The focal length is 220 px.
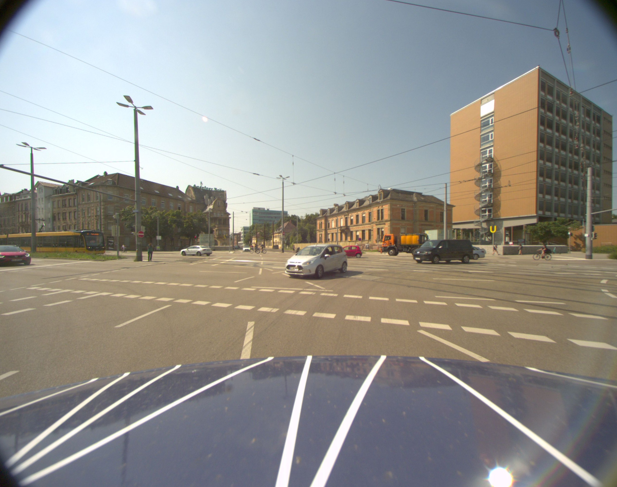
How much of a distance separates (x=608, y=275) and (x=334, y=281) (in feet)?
47.1

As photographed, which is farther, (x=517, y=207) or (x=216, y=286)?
(x=517, y=207)

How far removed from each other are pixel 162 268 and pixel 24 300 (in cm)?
772

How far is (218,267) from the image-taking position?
15443 mm

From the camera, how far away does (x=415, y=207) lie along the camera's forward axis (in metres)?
47.9

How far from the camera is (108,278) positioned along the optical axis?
1137cm

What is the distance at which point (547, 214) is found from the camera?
47895 mm

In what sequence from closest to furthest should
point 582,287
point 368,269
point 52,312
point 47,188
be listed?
point 52,312, point 582,287, point 368,269, point 47,188

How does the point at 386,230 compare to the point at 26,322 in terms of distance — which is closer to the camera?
the point at 26,322

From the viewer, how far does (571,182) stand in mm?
52328

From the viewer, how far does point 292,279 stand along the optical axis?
10244mm

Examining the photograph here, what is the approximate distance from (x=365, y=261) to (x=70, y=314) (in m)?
18.8

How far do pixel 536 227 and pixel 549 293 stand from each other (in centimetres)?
5332

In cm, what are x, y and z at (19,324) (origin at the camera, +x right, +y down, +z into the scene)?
(-644, 180, 489)

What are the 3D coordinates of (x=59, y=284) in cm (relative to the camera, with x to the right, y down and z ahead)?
(-1110, 185, 981)

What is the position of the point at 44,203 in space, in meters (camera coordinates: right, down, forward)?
(-71.90, -10.79, 60.26)

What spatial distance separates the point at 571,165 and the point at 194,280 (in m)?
83.2

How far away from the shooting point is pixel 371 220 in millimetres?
53304

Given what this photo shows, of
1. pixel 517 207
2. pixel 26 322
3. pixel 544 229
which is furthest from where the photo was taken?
pixel 517 207

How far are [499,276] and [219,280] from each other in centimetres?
1387

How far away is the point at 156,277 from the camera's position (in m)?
11.2

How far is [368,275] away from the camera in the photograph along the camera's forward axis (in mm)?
11586

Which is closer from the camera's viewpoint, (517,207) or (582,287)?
(582,287)
